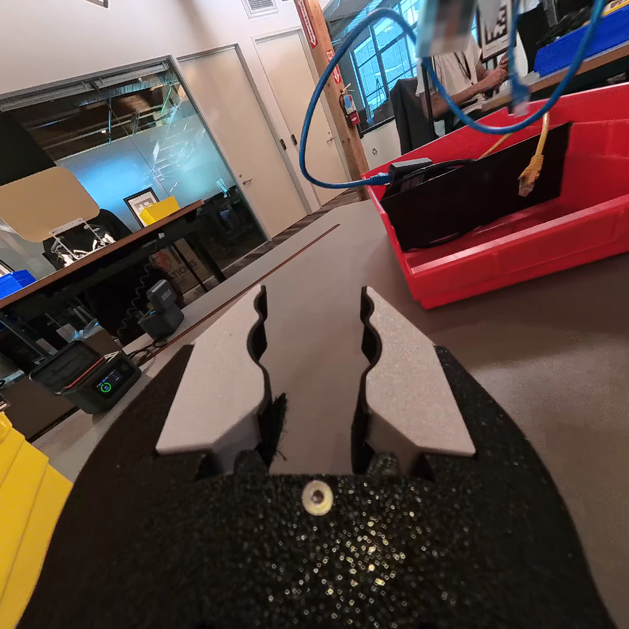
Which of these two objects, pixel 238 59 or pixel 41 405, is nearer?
pixel 41 405

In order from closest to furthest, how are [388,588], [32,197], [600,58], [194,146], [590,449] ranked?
[388,588] → [590,449] → [600,58] → [32,197] → [194,146]

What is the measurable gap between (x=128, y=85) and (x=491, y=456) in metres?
4.540

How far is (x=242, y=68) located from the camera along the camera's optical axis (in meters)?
3.666

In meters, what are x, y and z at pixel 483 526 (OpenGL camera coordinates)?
(0.030, -0.037, -0.046)

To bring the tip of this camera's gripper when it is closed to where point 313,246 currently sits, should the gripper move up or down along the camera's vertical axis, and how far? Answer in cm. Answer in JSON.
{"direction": "up", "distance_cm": 13.9}

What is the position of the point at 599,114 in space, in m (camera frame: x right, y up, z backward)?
(0.260, 0.183, -0.241)

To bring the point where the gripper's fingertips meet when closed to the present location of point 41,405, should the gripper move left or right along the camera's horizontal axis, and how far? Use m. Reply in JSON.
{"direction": "left", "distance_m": 0.474}

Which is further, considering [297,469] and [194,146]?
[194,146]

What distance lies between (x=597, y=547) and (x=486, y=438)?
9.6 cm

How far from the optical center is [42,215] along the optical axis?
122.3 centimetres

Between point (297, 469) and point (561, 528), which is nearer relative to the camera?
point (561, 528)

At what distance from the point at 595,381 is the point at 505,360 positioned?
0.137 feet

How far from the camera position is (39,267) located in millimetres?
2807

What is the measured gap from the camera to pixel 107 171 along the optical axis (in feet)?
9.932

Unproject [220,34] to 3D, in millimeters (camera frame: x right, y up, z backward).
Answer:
(-1211, 3606, -3404)

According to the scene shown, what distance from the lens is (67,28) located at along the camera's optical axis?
261.9 cm

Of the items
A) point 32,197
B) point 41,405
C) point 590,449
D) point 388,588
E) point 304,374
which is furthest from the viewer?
point 32,197

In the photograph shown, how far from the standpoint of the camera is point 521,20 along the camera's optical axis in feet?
7.073

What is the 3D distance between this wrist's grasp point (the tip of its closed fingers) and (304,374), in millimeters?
126

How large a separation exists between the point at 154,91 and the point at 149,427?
14.877ft

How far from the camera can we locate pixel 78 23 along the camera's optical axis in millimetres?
2654

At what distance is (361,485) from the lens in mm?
51

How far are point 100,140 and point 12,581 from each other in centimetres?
417.2

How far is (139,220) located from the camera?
2238 millimetres

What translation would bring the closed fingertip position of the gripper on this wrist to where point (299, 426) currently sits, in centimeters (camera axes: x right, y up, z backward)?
(-1.2, -10.2, -5.4)

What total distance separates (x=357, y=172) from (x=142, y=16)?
9.562 feet
